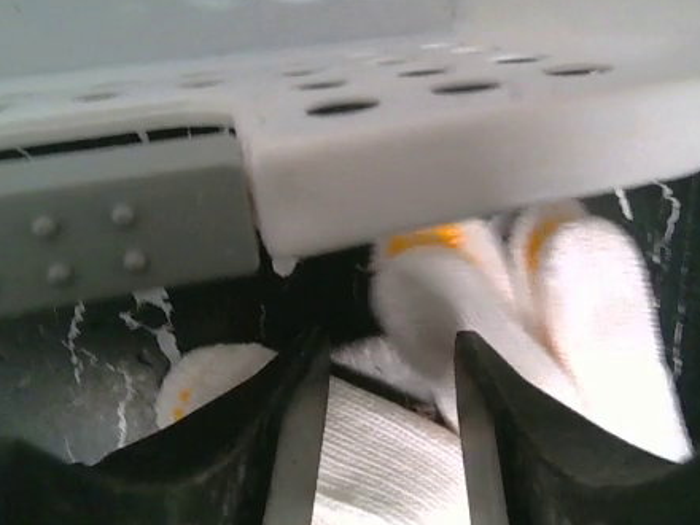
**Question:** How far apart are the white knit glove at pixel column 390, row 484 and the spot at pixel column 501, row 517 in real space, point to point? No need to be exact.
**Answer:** About 8 cm, straight-line.

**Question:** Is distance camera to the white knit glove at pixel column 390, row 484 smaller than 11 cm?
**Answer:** No

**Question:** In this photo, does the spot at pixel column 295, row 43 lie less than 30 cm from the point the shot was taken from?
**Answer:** Yes

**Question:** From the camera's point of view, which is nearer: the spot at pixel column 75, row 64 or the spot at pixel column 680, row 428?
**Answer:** The spot at pixel column 75, row 64, it seems.

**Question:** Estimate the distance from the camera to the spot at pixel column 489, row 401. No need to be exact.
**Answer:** The camera is 10 cm from the spot at pixel column 489, row 401.

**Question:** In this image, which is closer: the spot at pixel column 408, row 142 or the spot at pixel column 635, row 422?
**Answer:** The spot at pixel column 408, row 142, by the look of it.

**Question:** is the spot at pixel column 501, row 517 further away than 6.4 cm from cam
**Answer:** Yes

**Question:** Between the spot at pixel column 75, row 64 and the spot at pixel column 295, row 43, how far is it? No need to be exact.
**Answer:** 4 cm or so.

